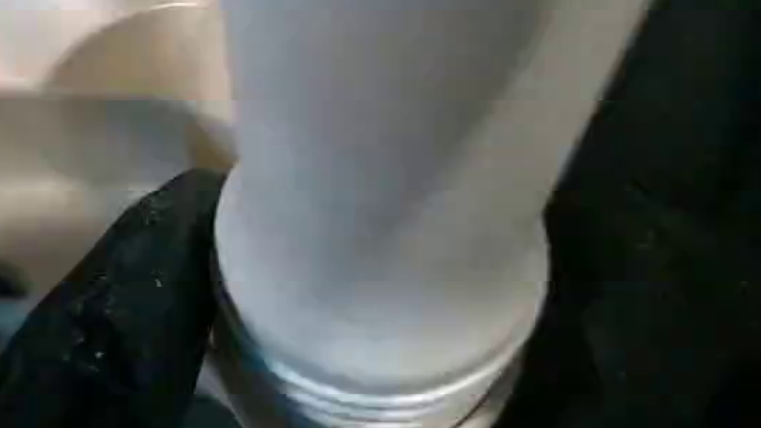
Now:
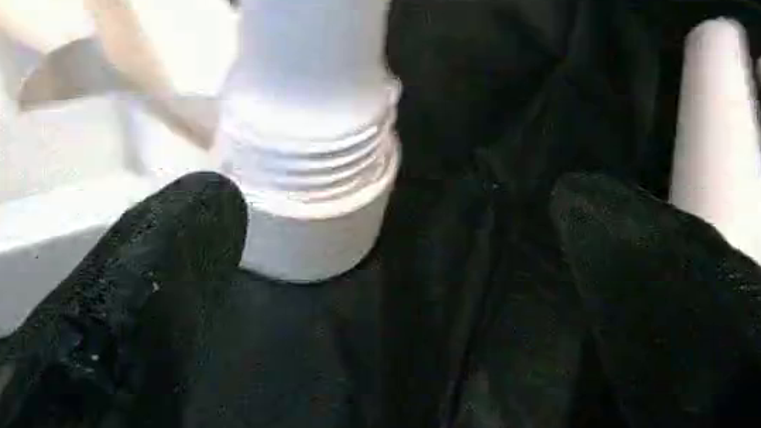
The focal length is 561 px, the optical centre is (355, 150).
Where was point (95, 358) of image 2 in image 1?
on the gripper
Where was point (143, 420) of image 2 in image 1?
on the gripper
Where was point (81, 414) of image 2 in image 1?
on the gripper
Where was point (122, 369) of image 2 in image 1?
on the gripper
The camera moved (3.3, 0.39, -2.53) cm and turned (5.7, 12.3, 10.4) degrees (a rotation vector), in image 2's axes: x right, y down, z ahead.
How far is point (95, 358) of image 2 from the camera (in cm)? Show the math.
In image 1: it moves with the camera, so can't triangulate
Depth by eye ≈ 6.5 cm
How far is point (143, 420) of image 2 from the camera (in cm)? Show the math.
In image 1: it moves with the camera, so can't triangulate
Depth by eye ≈ 7.1 cm
